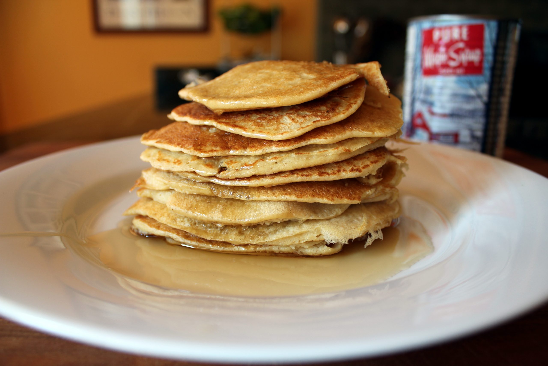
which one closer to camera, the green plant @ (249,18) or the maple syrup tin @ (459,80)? The maple syrup tin is the nearer one.
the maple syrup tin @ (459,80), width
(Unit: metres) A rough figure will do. The maple syrup tin @ (459,80): about 0.09 metres.
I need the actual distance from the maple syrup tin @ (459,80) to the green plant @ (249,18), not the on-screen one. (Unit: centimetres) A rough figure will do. Roughly 103 centimetres in a straight line.
